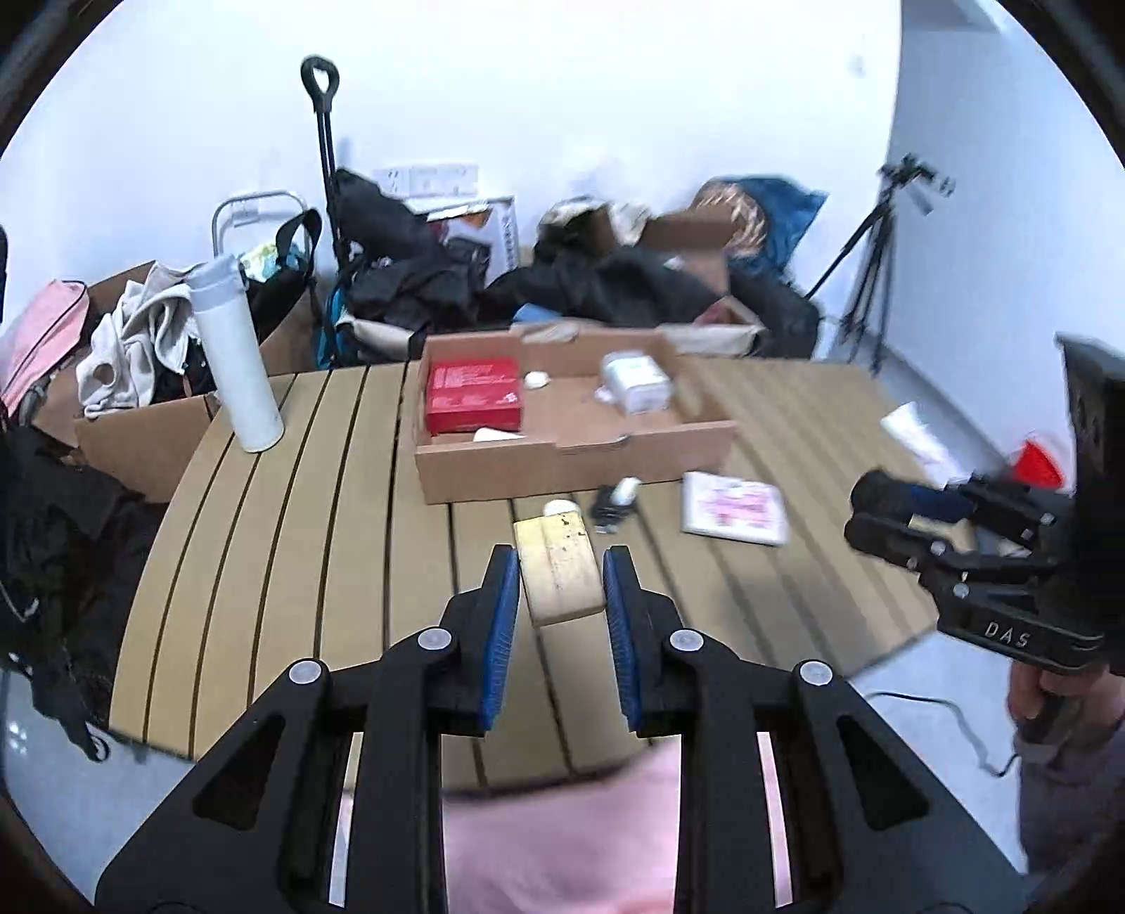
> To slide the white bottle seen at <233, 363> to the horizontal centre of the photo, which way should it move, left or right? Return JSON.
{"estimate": "right"}
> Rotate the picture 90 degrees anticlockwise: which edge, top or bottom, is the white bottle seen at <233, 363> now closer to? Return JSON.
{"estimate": "bottom"}
